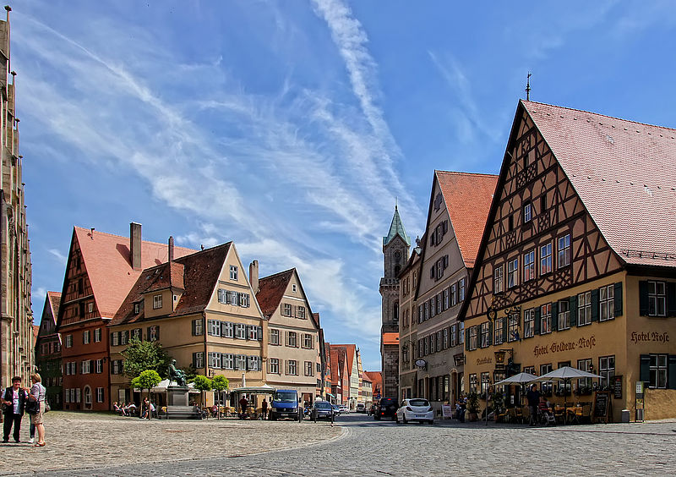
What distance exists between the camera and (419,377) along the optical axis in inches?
2157

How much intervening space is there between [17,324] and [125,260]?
23.5m

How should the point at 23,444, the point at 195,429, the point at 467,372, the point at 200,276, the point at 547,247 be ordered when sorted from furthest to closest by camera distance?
the point at 200,276 > the point at 467,372 > the point at 547,247 > the point at 195,429 > the point at 23,444

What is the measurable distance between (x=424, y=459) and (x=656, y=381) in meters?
16.4

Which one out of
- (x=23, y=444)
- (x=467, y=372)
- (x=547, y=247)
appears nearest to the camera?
(x=23, y=444)

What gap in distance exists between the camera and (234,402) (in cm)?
5738

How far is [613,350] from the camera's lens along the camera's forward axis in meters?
28.0

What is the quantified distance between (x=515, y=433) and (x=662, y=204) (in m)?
13.1

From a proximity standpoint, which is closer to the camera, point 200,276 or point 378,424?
point 378,424

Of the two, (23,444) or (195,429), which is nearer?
(23,444)

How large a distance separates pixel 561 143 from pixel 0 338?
23027 millimetres

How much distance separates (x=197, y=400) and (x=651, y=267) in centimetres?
3273

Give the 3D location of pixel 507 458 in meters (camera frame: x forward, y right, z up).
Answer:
(13.59, 2.80, -3.64)

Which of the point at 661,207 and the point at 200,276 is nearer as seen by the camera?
the point at 661,207

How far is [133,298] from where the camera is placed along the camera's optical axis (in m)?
64.6

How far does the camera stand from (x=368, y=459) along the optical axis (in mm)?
14008

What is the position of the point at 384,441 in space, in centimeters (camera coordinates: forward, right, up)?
(2020, 115, -500)

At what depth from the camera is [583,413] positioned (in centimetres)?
2872

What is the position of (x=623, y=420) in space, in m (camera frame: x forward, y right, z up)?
(26.84, 9.32, -5.95)

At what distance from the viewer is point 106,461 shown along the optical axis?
13766 mm

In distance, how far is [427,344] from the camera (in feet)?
176

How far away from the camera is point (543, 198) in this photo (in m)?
34.1

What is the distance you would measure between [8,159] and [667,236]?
2842cm
